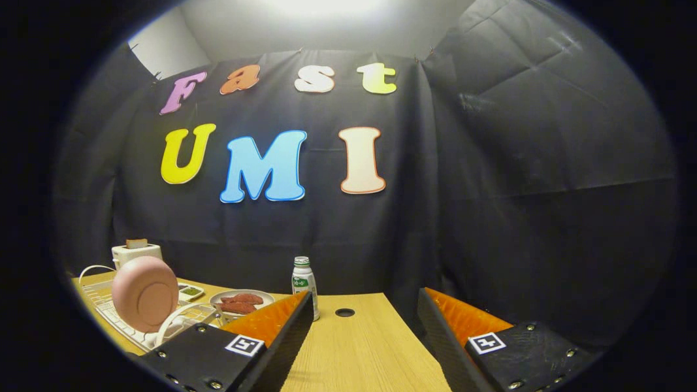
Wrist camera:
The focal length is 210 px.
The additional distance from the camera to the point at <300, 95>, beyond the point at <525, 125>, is 472 mm.
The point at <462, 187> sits 667 mm from the camera.
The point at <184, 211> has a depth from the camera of 703 mm.
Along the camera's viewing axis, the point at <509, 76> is 396 mm out.
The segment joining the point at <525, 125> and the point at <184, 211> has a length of 1220 mm.
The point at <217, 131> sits 791 mm from the camera.
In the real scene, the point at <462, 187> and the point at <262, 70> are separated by 1164 mm, point to point.
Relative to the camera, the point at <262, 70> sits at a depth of 893 mm.
